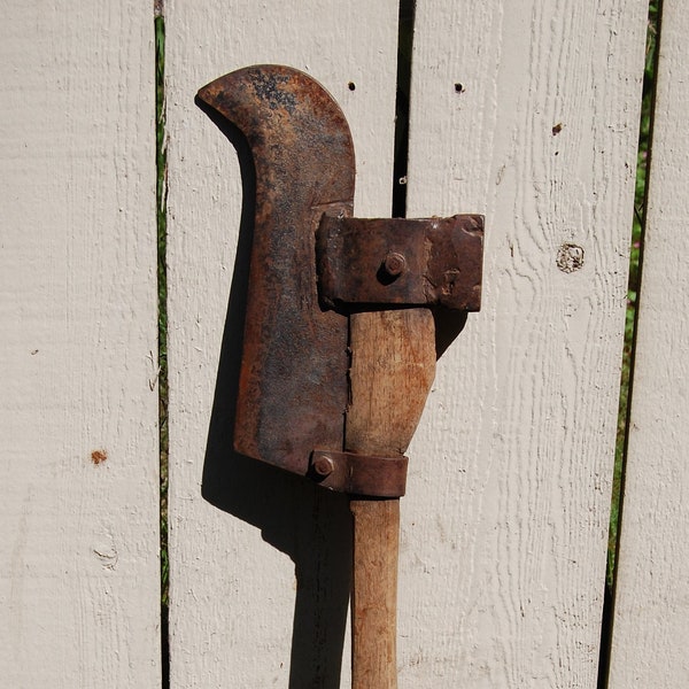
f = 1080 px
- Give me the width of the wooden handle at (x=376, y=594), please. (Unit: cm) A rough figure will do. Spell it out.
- Three centimetres
